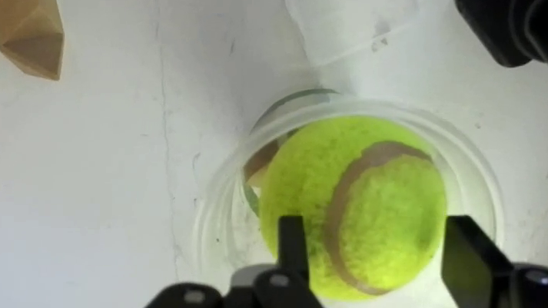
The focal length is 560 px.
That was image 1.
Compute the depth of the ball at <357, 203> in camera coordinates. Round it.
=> About 7 inches
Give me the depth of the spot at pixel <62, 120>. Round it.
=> About 10 inches
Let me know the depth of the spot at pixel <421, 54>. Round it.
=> About 10 inches
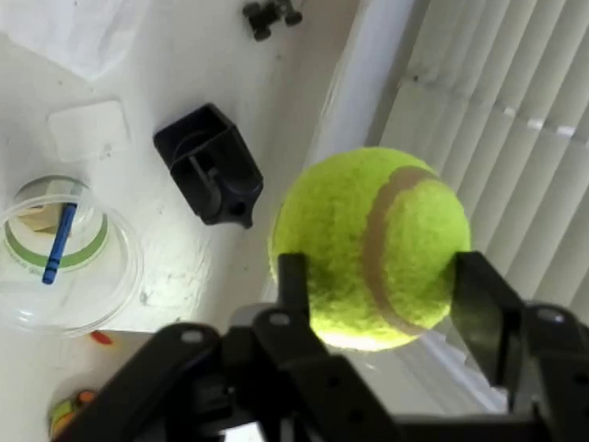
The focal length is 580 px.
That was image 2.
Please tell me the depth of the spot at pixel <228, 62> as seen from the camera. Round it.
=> About 17 inches
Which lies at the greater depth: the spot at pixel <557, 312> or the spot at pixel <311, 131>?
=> The spot at pixel <311, 131>
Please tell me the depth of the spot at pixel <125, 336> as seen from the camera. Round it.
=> About 29 inches
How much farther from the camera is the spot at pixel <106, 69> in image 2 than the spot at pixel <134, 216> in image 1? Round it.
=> 5 inches
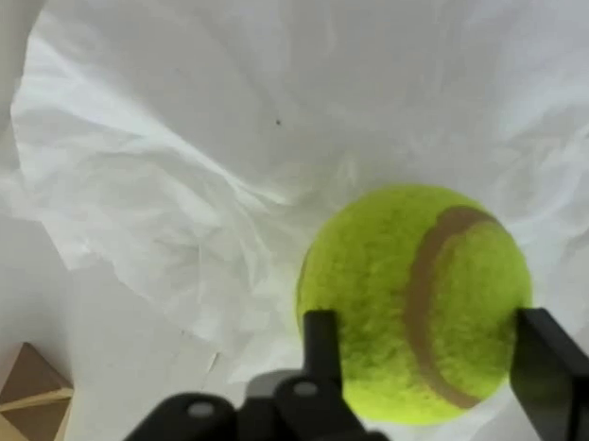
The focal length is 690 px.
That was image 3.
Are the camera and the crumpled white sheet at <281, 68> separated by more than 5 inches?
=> Yes
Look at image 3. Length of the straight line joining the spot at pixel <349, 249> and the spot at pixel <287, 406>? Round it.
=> About 2 inches
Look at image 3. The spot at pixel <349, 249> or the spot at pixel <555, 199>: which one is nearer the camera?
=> The spot at pixel <349, 249>
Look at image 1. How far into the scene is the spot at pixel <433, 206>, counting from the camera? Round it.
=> About 7 inches
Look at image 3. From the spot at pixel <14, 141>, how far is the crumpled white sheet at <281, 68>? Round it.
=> About 3 inches
